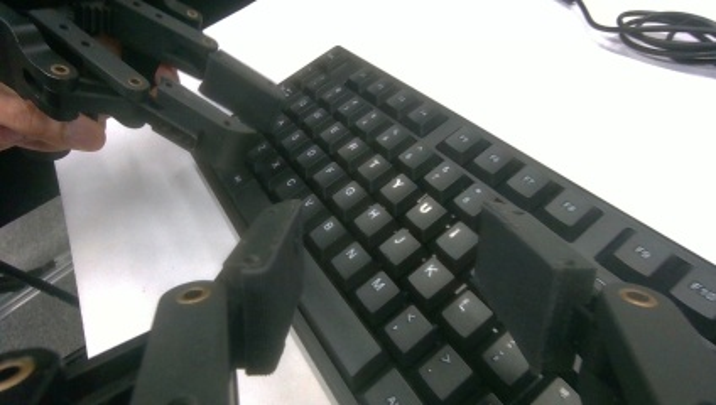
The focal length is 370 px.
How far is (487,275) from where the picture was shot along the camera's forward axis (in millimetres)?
92

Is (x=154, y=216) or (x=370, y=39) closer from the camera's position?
(x=154, y=216)

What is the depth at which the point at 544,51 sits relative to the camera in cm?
23.6

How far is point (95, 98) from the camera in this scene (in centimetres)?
13.8

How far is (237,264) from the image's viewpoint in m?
0.07

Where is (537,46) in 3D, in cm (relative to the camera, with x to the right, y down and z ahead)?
(11.9, -10.3, 24.1)

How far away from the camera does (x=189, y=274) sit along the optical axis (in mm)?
196

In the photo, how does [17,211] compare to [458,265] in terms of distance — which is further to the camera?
[17,211]

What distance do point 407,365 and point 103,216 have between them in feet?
0.73

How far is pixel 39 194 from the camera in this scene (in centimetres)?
111.9

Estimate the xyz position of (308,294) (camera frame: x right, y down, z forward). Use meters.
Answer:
(-0.021, 0.039, 0.154)

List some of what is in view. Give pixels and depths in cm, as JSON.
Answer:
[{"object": "coil", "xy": [667, 26], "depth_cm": 20.7}]

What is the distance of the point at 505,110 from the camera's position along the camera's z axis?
0.21m

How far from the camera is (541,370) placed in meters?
0.07

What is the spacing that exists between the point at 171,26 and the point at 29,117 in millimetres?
77

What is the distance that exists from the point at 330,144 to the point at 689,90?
0.627ft

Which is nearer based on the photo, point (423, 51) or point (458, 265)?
point (458, 265)

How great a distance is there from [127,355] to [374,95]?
0.603 feet
